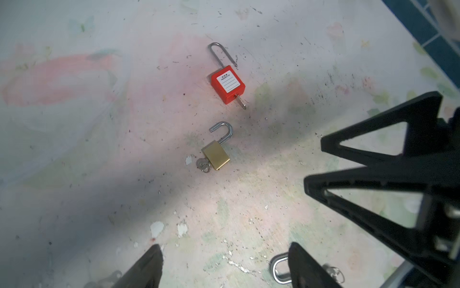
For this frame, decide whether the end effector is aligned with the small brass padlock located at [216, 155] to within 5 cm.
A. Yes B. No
A

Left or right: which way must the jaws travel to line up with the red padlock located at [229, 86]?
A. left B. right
B

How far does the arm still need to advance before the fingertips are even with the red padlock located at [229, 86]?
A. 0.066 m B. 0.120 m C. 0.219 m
C

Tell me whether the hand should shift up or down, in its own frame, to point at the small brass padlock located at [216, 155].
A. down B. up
A

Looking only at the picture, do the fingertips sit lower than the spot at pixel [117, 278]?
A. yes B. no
B

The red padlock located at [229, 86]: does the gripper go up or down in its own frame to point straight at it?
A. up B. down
A

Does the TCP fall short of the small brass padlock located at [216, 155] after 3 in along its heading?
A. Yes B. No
A

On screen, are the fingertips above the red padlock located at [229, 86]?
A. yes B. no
B

